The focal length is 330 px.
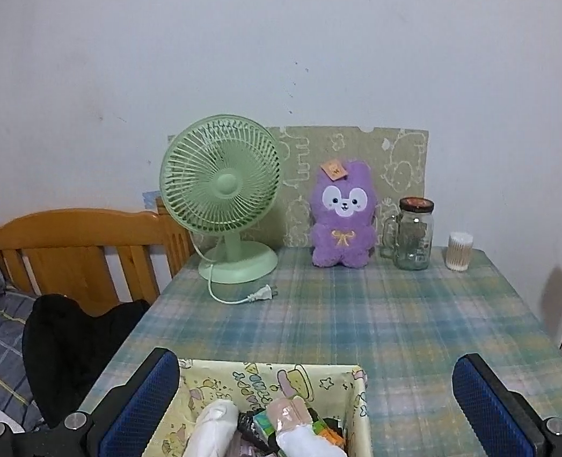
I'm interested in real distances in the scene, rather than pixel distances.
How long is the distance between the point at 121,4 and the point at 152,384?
35.28 inches

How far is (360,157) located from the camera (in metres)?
0.699

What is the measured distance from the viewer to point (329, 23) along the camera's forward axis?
60.3 centimetres

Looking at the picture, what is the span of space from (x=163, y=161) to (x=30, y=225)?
2.392 ft

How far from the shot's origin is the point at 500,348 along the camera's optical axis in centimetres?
39.3

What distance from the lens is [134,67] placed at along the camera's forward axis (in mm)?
680

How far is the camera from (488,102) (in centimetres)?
60.4

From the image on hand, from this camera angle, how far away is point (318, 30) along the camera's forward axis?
0.612 metres

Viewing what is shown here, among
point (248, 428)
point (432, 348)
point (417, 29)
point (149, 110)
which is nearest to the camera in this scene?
point (248, 428)

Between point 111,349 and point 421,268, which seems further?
point 111,349

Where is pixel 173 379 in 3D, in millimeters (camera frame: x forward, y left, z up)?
(105, 40, -53)

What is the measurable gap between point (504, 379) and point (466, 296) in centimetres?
21.8

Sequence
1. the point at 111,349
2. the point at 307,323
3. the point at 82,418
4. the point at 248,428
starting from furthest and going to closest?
the point at 111,349, the point at 307,323, the point at 248,428, the point at 82,418

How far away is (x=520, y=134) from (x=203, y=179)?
2.334 feet

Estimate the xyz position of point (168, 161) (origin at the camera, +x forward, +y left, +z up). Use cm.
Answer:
(51.2, 18.5, 11.0)

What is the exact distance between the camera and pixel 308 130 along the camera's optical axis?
2.279 feet

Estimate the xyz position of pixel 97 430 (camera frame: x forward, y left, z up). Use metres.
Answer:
(0.064, 0.049, -0.050)

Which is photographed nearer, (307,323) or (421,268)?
(307,323)

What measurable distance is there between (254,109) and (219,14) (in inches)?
9.77

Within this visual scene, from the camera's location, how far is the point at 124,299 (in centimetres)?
91.4

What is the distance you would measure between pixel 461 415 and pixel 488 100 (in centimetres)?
65.4

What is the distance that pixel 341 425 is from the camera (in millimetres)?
289

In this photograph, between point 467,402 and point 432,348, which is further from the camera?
point 432,348
